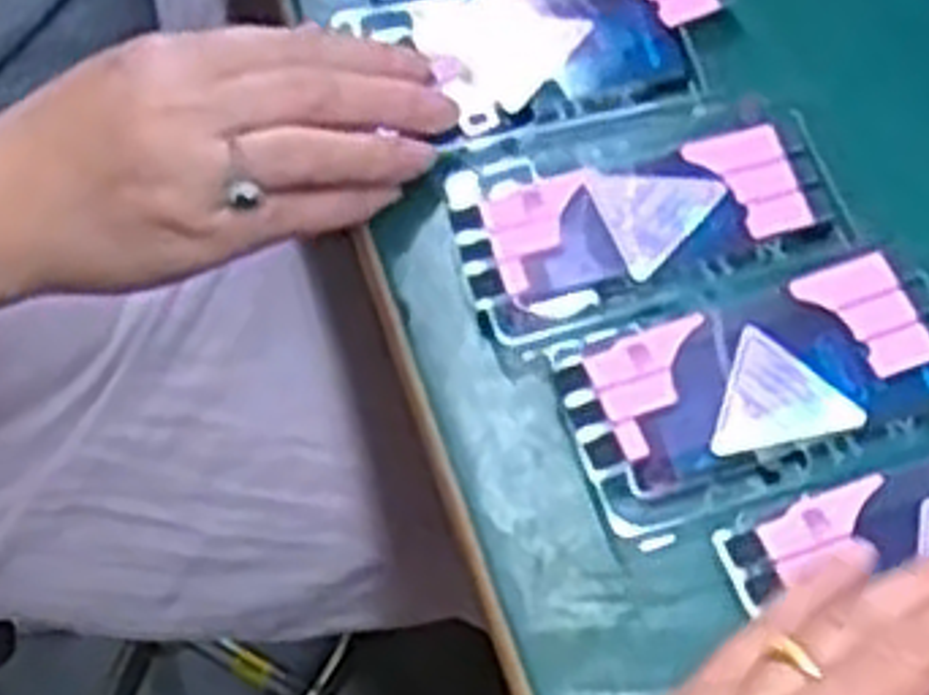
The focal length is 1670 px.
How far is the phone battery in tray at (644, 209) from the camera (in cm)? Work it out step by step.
Opposite edges: (460, 272), (812, 150)
Real size ~ 11.8 cm
Apparent size = sqrt((812 - 460)**2 + (272 - 150)**2) = 373 px
Depth = focal length * real size / apparent size = 1670 * 11.8 / 373 = 52.8 cm
